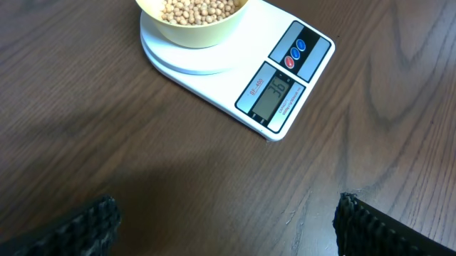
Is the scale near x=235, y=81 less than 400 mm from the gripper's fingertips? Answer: Yep
